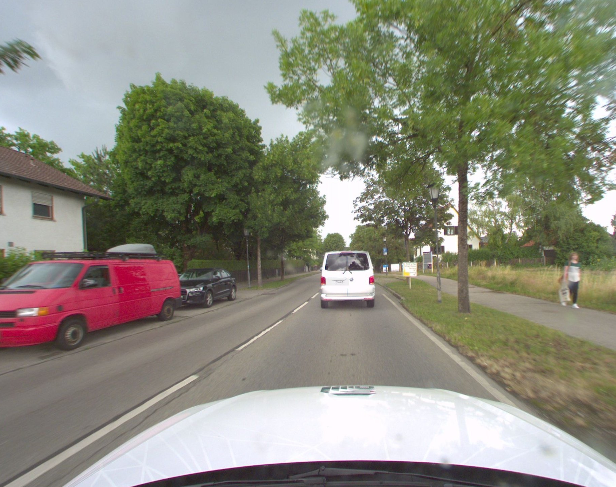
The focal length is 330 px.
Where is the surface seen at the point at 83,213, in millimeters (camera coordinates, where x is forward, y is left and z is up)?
(19950, 12397, 1605)

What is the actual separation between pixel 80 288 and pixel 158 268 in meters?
2.79

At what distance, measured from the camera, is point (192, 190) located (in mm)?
19713

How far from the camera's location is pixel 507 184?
5402 mm

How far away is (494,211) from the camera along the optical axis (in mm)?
36803

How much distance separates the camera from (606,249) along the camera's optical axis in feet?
106

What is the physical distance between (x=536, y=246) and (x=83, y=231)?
144 ft

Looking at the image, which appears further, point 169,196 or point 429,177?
point 169,196

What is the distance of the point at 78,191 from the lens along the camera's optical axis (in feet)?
61.2

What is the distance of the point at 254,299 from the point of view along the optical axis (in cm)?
1584

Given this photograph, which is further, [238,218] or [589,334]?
[238,218]

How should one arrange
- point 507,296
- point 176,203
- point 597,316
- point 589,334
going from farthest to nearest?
point 176,203
point 507,296
point 597,316
point 589,334

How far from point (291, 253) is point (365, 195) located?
44.0 meters

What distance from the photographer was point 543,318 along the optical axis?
7.80 metres

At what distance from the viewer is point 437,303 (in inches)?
420

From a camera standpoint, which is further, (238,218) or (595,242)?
(595,242)

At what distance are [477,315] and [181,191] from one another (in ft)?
59.1

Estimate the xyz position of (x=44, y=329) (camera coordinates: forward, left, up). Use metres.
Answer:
(6.68, 4.91, -1.62)

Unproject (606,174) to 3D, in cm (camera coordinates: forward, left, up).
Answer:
(652, -649, 149)

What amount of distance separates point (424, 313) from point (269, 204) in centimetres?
1438

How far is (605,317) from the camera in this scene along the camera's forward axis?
24.5 feet

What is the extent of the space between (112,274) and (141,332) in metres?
1.59

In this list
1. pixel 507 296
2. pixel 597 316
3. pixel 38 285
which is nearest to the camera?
pixel 38 285
